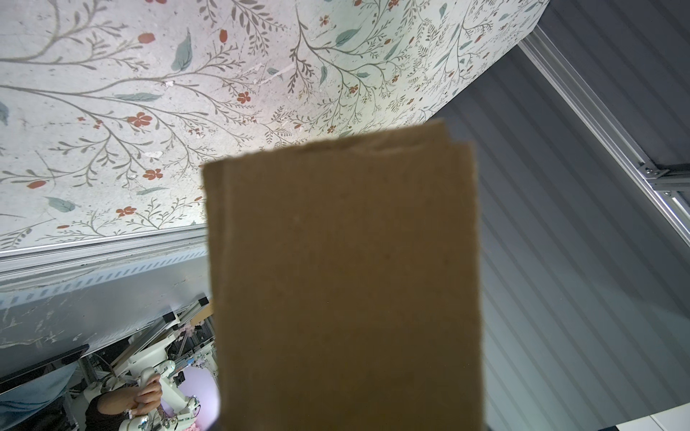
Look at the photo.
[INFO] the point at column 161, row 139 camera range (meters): 0.225
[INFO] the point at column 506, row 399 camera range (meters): 0.740
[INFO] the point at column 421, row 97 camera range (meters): 0.520
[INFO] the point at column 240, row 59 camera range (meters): 0.206
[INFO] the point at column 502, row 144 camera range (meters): 0.697
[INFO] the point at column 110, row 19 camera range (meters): 0.139
